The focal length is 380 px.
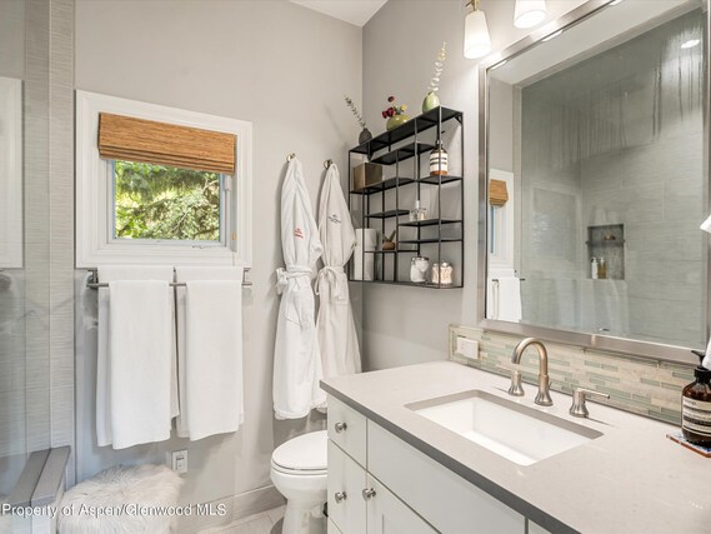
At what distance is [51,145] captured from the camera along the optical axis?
60.0 inches

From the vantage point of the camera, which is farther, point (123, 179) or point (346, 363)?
point (346, 363)

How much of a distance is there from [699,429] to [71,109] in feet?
7.56

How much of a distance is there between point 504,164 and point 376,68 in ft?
3.79

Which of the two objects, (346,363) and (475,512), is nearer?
(475,512)

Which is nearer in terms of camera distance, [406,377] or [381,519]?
[381,519]

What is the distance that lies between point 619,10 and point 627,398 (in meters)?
1.09

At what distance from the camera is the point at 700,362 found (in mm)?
887

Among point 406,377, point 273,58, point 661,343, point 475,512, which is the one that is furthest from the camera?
point 273,58

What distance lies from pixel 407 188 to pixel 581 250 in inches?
37.5

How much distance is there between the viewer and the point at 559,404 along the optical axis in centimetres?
112

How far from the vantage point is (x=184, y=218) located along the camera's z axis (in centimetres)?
188

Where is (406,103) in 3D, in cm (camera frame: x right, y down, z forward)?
(26, -85, 195)

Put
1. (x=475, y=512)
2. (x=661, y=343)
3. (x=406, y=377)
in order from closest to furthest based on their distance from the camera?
(x=475, y=512)
(x=661, y=343)
(x=406, y=377)

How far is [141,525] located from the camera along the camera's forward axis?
137 centimetres

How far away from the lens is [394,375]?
1.39 m

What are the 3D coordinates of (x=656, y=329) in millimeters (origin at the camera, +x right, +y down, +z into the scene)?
(790, 164, 997)

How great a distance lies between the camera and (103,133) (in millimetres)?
1601

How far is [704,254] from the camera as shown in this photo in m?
0.92

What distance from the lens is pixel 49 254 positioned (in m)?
1.52

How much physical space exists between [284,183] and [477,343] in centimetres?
126

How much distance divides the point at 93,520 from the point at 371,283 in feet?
4.94

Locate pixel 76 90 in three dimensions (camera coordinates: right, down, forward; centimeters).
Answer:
(-118, -75, 158)
